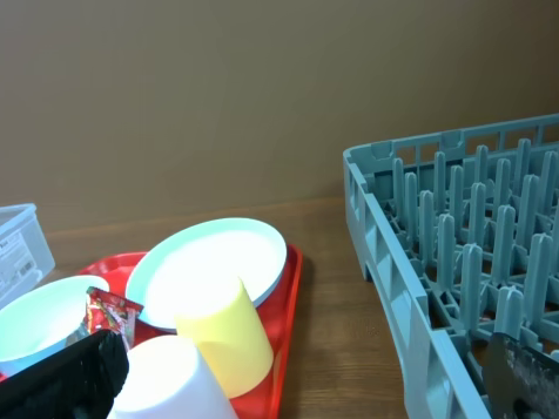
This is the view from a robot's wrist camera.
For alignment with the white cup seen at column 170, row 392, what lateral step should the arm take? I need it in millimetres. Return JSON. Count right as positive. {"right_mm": -75}
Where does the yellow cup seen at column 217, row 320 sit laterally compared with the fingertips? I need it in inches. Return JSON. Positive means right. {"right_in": -2.4}
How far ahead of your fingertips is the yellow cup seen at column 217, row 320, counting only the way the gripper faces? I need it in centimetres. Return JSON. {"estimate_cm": 14.7}
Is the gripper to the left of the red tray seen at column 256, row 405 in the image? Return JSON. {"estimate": false}
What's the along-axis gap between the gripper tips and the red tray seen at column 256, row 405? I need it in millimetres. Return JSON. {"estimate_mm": 131}
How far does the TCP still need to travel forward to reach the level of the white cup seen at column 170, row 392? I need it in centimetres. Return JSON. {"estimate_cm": 8.0}
